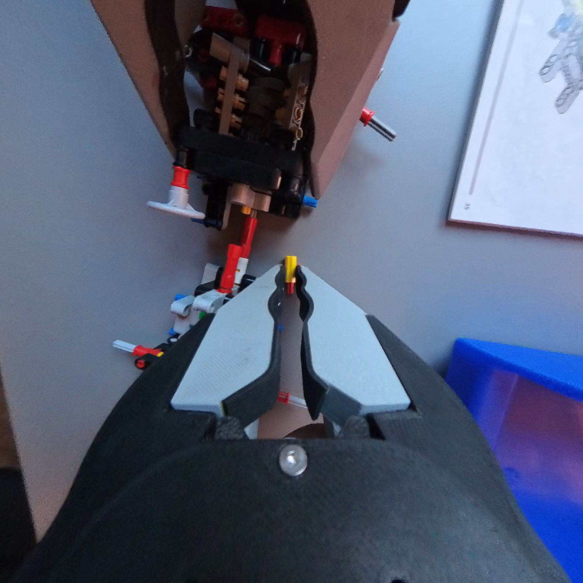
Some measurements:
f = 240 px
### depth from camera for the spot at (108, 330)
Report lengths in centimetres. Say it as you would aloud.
Seventeen centimetres.

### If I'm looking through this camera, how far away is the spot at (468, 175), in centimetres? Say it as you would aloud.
Fourteen centimetres.

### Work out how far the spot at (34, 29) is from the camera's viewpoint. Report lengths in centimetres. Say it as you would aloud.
Fourteen centimetres.

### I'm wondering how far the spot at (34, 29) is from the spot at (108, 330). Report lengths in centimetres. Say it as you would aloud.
Eighteen centimetres.

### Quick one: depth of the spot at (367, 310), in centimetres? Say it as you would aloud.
Sixteen centimetres.

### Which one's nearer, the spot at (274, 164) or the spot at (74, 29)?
The spot at (274, 164).

